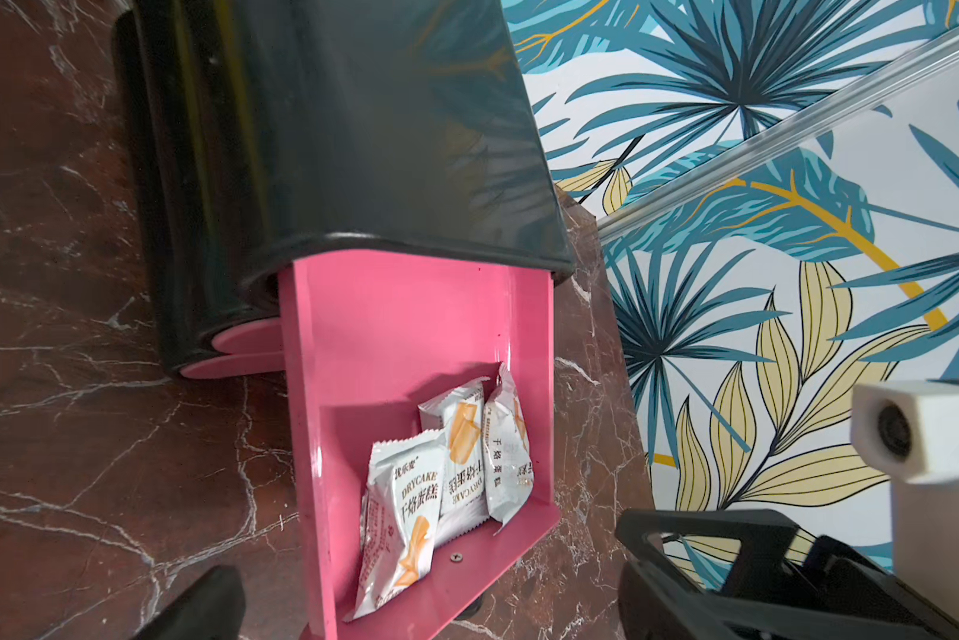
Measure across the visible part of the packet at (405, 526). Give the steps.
Real size ≈ 3.6 cm
Edges: (361, 520), (435, 531)
Apparent size = √((435 − 361)² + (531 − 520)²) = 75 px
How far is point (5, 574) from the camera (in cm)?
17.7
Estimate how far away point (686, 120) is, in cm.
62.5
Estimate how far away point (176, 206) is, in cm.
17.6
